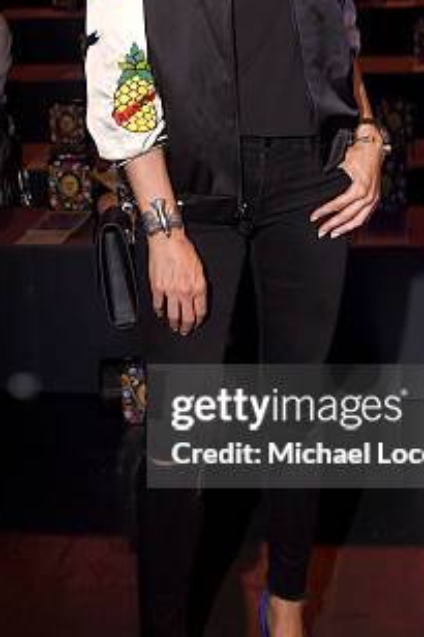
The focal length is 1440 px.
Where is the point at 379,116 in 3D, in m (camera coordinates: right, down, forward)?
(0.44, -0.53, 3.74)

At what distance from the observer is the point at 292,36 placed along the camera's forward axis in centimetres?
180

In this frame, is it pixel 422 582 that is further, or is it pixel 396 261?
pixel 396 261

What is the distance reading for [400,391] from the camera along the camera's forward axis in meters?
3.16

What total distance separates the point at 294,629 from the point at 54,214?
5.29 ft

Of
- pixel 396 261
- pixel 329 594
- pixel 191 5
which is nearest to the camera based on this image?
pixel 191 5

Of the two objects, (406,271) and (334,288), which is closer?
(334,288)

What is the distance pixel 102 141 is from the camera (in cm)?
180

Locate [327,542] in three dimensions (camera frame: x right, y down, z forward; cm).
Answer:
(21, 40, 261)

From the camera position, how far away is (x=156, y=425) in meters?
1.95

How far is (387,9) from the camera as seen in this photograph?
5112mm

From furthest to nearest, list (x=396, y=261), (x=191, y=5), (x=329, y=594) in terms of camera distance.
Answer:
(x=396, y=261), (x=329, y=594), (x=191, y=5)

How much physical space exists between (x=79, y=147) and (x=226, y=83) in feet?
6.63

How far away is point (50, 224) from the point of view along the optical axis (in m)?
3.42

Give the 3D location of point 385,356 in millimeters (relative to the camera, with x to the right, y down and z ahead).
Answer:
(391, 86, 3249)

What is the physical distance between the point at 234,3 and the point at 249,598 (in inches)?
42.9

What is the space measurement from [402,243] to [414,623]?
108 centimetres

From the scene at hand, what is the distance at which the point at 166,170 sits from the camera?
1825 millimetres

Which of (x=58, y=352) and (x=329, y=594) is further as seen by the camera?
(x=58, y=352)

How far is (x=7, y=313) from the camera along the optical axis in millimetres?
3294

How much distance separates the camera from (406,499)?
2.76 metres

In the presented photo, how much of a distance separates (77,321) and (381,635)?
1237mm

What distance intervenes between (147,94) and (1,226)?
1708 millimetres
